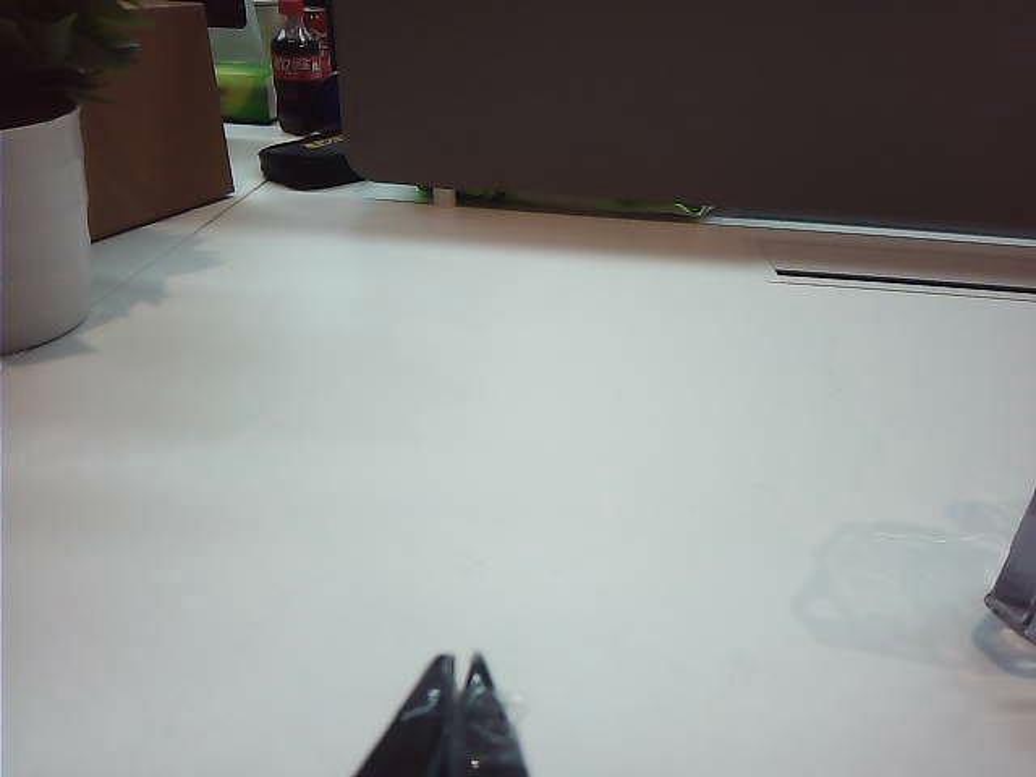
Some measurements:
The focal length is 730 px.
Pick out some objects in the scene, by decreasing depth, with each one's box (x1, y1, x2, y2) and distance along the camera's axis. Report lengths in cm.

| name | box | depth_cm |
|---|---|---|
| cola bottle | [270, 0, 330, 134] | 94.3 |
| black pouch | [259, 128, 364, 189] | 78.2 |
| dark gray object | [335, 0, 1036, 233] | 68.1 |
| brown cardboard box | [83, 2, 233, 240] | 64.7 |
| white plant pot | [0, 107, 91, 355] | 43.6 |
| green potted plant | [0, 0, 141, 353] | 41.6 |

